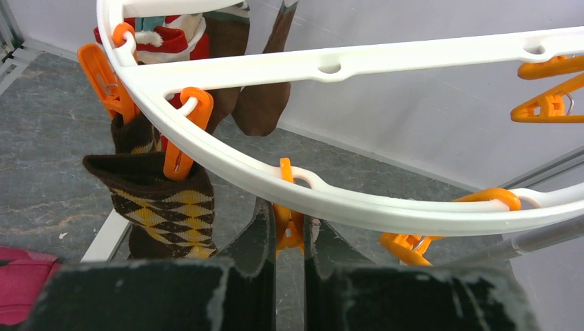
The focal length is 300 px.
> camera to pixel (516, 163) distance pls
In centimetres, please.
74.1 cm
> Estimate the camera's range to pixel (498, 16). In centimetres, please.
46.3 cm
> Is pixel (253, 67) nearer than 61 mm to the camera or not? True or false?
False
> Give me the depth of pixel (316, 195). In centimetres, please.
10.0 cm
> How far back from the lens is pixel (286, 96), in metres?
0.467 m
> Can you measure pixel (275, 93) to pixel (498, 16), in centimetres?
37.2 cm
